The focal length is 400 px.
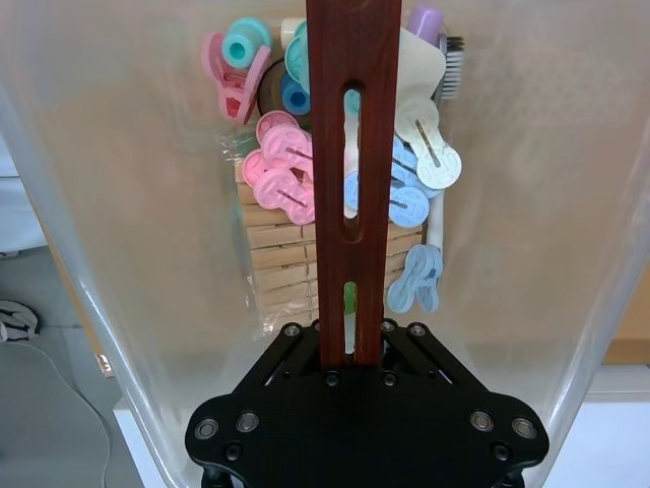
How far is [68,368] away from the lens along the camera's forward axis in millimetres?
1042

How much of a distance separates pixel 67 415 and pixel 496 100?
1327 millimetres

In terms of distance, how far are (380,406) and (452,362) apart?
1.51 inches

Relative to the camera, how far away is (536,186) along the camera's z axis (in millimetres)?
287

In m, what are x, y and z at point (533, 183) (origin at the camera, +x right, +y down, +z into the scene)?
(0.152, -0.044, 0.286)

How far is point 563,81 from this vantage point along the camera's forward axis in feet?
0.837

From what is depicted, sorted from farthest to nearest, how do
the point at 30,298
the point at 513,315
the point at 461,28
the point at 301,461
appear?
1. the point at 30,298
2. the point at 513,315
3. the point at 461,28
4. the point at 301,461

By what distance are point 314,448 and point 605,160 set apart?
0.287 meters

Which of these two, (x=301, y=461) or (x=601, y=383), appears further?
(x=601, y=383)

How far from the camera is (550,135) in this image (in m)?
0.271

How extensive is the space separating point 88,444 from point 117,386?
10.43 inches

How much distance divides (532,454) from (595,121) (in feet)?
0.817

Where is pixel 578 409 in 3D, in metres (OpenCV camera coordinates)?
(0.221, 0.143, 0.342)

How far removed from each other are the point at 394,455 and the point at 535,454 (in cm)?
3.6

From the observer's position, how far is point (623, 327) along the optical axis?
1.130 feet

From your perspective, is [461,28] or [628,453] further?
[628,453]

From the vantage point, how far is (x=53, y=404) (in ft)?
3.611

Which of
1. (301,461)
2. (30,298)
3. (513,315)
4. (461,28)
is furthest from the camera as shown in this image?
(30,298)

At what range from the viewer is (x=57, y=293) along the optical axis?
3.098 feet

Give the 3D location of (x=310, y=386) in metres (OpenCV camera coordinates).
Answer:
(-0.004, 0.043, 0.120)

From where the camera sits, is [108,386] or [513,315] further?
[108,386]

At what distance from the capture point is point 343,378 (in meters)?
0.123

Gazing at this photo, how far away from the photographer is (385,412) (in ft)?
0.366
